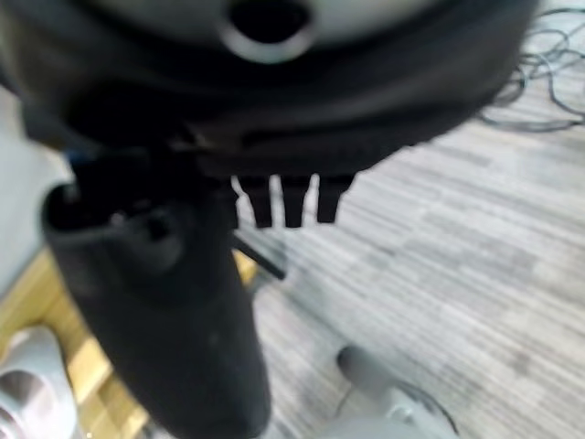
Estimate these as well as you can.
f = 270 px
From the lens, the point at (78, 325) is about 19in away.
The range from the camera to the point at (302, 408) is 22in.
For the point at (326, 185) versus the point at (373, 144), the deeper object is the point at (326, 185).
